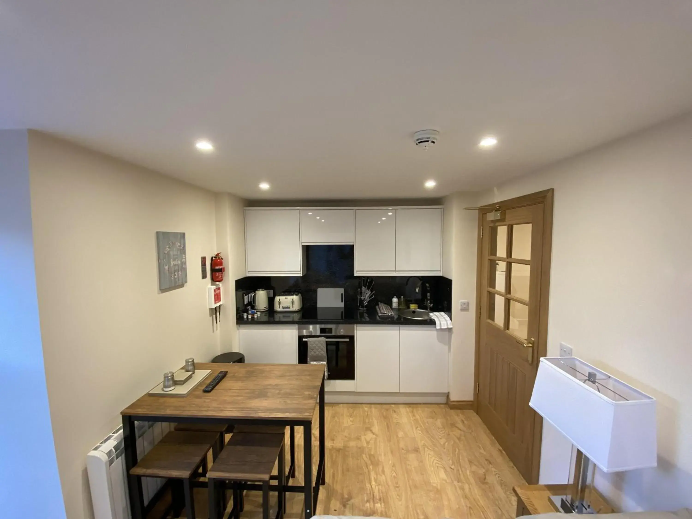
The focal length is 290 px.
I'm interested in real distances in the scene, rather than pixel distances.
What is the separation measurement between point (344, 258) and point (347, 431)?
190cm

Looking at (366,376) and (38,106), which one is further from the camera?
(366,376)

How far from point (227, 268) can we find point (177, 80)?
7.58 ft

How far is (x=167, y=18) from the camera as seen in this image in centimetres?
60

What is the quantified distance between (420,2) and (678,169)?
1.27 metres

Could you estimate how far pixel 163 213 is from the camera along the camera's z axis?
2.08 m

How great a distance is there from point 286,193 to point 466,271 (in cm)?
200

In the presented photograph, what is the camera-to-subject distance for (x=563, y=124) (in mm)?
1189

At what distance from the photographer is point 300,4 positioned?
0.57 meters

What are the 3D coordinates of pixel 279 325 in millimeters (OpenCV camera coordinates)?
(-721, 721, 3197)

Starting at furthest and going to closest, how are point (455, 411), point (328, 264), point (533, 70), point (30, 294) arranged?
1. point (328, 264)
2. point (455, 411)
3. point (30, 294)
4. point (533, 70)

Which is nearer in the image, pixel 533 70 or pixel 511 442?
pixel 533 70

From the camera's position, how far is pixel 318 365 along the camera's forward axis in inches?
86.7

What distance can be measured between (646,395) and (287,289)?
3231 millimetres

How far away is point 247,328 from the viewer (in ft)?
10.5

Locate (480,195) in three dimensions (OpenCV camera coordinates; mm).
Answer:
(1348, -642, 2941)

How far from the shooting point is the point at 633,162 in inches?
51.4

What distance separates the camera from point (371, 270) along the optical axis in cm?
338

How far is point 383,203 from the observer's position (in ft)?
12.1

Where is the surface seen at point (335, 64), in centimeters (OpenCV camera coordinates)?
(-3, -51, 77)

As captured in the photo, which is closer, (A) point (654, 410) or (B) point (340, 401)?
(A) point (654, 410)

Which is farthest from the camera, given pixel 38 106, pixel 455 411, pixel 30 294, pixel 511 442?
pixel 455 411

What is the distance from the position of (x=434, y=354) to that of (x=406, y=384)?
45 centimetres
